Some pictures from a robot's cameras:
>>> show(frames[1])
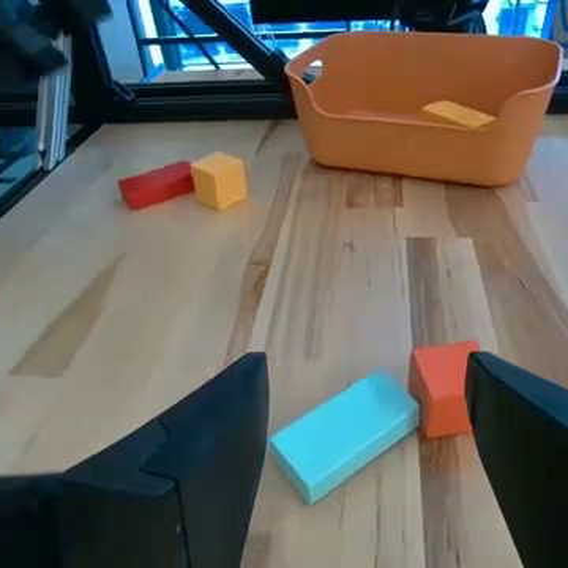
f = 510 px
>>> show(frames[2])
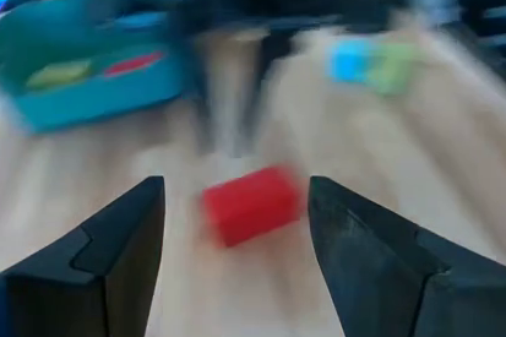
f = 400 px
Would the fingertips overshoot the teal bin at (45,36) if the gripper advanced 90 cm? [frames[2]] yes
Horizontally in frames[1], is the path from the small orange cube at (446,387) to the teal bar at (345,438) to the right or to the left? left
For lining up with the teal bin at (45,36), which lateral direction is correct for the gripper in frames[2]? left
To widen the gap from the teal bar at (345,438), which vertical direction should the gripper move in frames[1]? up
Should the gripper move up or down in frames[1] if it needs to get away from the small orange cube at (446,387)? up
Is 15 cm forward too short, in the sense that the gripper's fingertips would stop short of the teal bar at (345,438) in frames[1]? no
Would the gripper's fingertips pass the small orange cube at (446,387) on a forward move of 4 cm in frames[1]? no
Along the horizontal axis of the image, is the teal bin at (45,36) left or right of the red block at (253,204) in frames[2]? left
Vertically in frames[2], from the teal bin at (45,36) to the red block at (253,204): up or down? down
